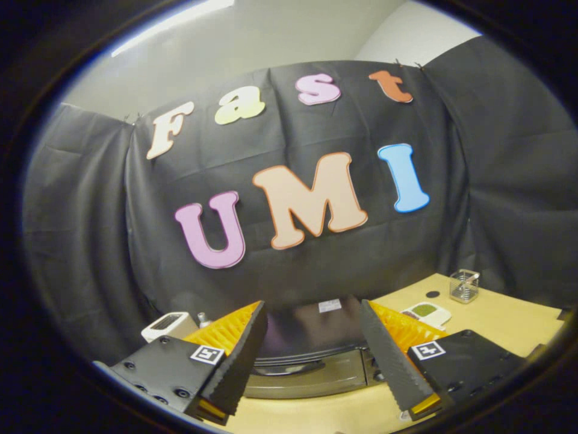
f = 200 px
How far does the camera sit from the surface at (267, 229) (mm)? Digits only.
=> 686
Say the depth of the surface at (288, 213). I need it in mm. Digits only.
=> 677
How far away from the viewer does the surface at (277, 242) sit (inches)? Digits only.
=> 26.8
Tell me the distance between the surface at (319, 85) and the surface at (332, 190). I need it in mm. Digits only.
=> 562
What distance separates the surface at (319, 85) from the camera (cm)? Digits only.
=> 68.0
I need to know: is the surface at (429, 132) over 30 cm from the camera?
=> Yes
